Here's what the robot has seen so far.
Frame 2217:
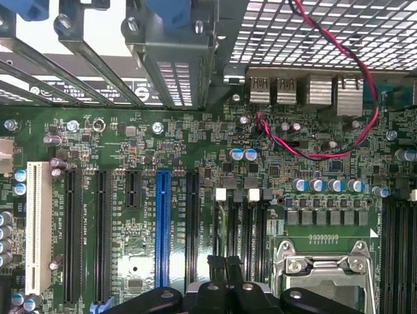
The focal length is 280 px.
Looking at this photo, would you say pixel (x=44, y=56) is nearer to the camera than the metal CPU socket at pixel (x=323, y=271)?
Yes.
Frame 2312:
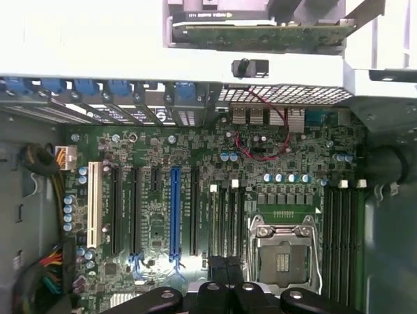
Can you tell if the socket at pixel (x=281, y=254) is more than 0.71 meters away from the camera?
No.
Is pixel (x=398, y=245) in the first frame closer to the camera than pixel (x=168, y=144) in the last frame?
Yes.
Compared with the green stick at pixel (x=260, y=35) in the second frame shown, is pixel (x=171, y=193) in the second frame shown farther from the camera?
Yes.
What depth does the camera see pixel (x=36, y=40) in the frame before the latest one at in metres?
Approx. 0.090 meters.
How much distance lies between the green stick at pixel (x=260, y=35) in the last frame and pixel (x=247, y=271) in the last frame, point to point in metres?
Approx. 0.234 meters.
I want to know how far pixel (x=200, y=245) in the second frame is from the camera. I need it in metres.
Approx. 0.290 meters.
